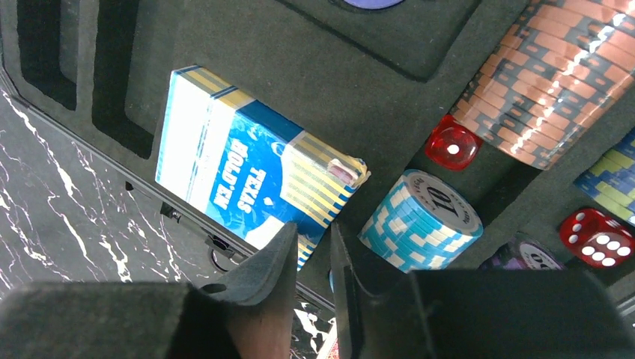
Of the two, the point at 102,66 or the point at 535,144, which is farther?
the point at 102,66

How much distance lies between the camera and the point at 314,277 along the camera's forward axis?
174mm

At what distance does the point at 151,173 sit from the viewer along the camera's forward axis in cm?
18.0

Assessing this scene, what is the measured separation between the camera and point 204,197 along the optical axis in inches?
6.30

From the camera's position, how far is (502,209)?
128 mm

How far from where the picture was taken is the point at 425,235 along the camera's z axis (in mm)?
124

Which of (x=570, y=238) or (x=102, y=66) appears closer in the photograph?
(x=570, y=238)

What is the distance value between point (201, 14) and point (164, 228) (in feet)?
0.652

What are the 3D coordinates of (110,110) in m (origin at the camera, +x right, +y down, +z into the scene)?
(-0.121, -0.042, 0.188)

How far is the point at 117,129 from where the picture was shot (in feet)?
0.620

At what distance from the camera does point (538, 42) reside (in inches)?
3.67

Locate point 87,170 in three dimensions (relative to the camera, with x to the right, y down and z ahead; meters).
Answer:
(-0.198, -0.011, 0.277)

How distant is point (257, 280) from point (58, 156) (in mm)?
291

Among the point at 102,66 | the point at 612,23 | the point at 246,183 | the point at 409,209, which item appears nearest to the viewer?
the point at 612,23

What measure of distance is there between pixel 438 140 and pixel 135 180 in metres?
0.165

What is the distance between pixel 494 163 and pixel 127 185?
20.4 centimetres

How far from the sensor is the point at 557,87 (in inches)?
3.64

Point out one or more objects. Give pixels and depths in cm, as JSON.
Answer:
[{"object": "blue card deck", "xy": [247, 161], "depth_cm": 14.1}]
